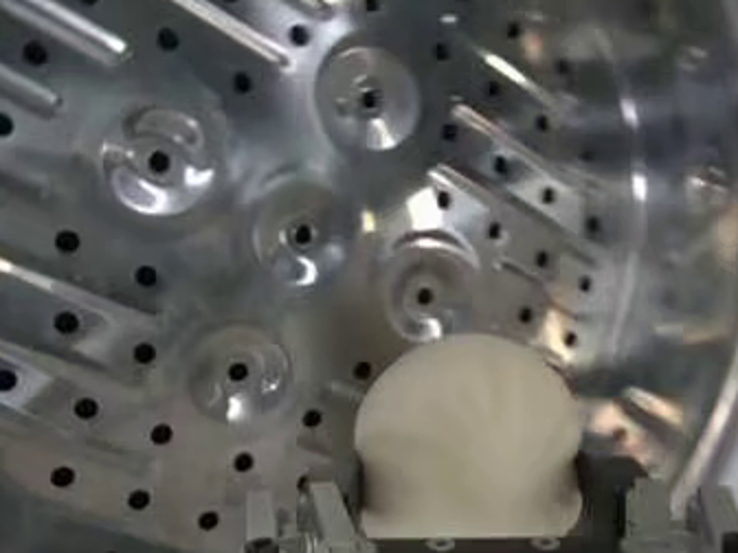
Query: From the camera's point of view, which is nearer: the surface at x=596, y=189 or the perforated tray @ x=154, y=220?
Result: perforated tray @ x=154, y=220
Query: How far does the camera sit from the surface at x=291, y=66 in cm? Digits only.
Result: 24
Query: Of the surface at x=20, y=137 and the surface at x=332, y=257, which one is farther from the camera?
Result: surface at x=332, y=257
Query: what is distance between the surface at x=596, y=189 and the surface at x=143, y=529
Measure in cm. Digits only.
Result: 20
